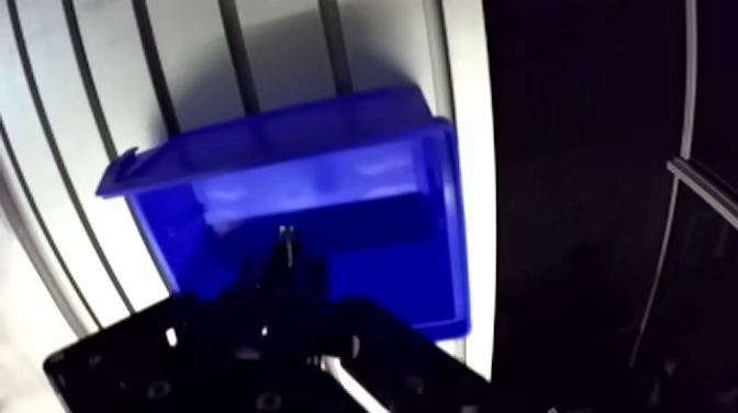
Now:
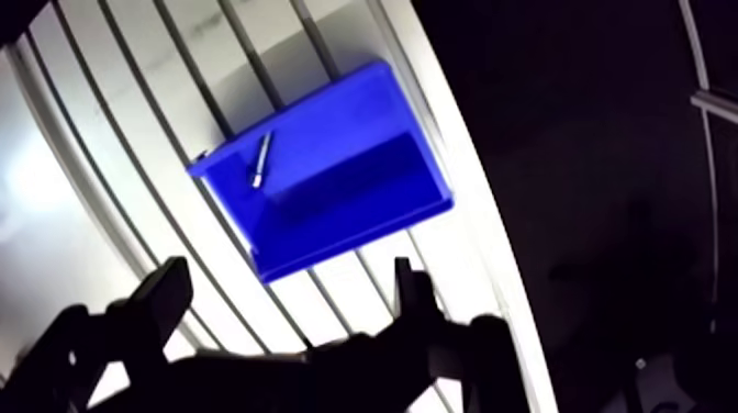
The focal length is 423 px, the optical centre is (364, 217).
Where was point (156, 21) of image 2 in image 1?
out of view
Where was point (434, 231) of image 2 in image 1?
hidden
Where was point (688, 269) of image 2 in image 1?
[615, 322]
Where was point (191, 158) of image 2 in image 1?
[118, 152]
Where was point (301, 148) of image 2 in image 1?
[269, 176]
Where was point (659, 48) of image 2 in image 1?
[653, 107]
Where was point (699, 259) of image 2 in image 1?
[628, 316]
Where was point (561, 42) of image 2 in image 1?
[559, 72]
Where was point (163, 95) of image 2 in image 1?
[96, 51]
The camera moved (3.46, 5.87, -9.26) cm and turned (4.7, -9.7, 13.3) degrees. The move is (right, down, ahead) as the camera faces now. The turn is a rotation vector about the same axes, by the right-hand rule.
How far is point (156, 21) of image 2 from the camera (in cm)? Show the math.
Match in image 1: out of view, so can't triangulate
Estimated depth ≈ 28.6 cm
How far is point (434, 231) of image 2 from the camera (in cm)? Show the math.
Match in image 1: hidden, so can't triangulate
Estimated depth ≈ 35.5 cm
